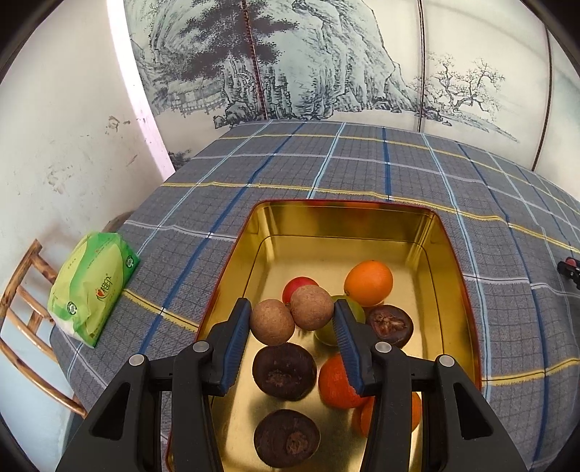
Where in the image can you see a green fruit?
(357, 309)

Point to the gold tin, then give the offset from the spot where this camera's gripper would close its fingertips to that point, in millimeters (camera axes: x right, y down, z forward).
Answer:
(450, 254), offset (128, -28, 15)

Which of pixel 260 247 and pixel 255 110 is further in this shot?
pixel 255 110

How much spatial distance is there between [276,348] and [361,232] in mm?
142

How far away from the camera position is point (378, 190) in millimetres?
285

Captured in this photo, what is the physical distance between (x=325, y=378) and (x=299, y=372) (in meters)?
0.017

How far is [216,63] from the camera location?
1.660ft

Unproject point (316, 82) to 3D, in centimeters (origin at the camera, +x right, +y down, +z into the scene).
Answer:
(7.5, -47.7, 52.5)

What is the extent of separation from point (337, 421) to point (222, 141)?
0.587 metres

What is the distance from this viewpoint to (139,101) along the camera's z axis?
24.43 inches

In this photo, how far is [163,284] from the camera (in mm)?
217

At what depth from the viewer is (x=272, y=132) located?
0.492 meters

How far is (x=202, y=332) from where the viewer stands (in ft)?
0.418

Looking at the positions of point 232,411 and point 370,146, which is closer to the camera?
point 232,411

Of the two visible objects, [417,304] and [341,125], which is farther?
[341,125]

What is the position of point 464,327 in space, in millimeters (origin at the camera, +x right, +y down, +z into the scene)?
(119, 56, 111)

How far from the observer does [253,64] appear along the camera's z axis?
50.6 centimetres

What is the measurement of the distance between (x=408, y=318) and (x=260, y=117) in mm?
721

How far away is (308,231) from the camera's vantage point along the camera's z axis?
8.97 inches

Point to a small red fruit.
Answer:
(295, 285)

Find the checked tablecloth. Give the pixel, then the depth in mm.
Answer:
[290, 163], 363 mm
